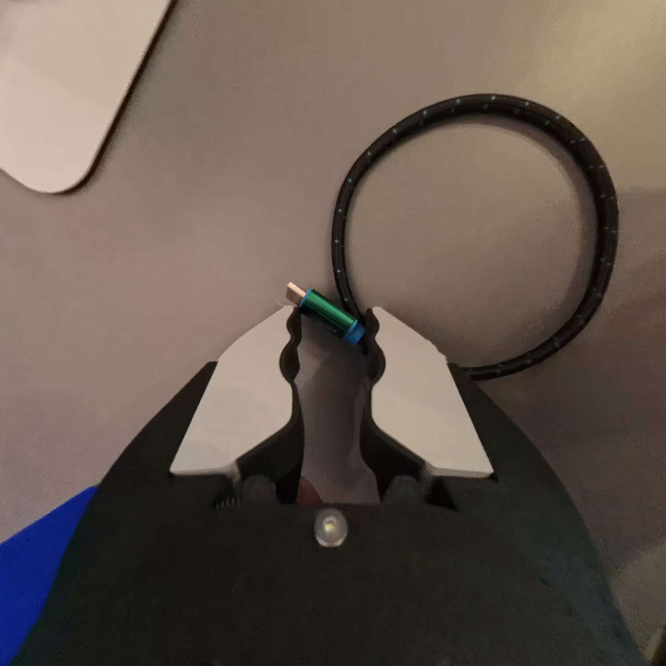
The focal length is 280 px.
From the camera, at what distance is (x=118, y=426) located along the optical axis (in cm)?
17.4

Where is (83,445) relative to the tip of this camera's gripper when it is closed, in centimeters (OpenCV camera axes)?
(-16.0, 8.3, 3.6)

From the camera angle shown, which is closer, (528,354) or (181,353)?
(528,354)

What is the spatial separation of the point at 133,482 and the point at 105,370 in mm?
145

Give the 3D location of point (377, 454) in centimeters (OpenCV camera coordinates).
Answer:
(1.1, 3.1, 7.1)

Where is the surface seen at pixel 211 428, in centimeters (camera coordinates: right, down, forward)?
(-3.1, 2.4, 7.1)

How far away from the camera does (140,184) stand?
0.15m

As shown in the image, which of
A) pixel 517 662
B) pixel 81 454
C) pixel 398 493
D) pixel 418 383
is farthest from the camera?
pixel 81 454

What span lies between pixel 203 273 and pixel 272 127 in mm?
81

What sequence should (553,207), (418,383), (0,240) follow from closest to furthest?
(418,383)
(553,207)
(0,240)

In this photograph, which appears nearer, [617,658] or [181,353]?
[617,658]

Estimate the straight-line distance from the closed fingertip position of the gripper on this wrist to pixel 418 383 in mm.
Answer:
69

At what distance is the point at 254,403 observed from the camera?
7.8cm

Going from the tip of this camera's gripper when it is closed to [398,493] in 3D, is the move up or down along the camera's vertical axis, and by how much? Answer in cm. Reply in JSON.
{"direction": "down", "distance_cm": 4.3}

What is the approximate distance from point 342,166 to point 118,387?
18.0cm

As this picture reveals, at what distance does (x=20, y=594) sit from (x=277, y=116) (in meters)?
0.25

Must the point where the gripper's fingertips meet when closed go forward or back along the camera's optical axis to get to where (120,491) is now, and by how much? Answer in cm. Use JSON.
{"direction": "back", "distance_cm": 8.5}

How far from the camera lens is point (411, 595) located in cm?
4.1

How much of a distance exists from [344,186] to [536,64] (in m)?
0.10

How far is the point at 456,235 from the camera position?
137 mm

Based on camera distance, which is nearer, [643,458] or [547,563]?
[547,563]

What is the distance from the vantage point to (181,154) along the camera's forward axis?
14.3 cm

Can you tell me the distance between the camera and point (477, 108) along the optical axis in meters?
0.12

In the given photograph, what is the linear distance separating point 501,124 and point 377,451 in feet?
0.50

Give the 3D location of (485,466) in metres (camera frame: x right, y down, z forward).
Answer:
(0.034, 0.030, 0.062)

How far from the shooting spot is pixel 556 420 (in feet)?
0.48

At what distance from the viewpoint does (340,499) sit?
168mm
